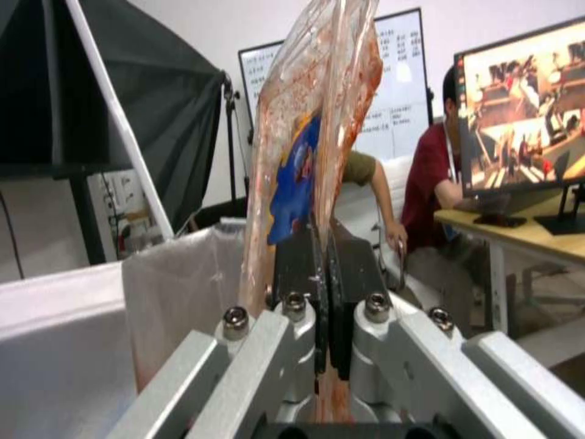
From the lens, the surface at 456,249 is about 1.44 m away.
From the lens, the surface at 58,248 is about 0.99 m away.
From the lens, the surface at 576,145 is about 0.84 m away.
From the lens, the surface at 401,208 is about 1.87 m away.
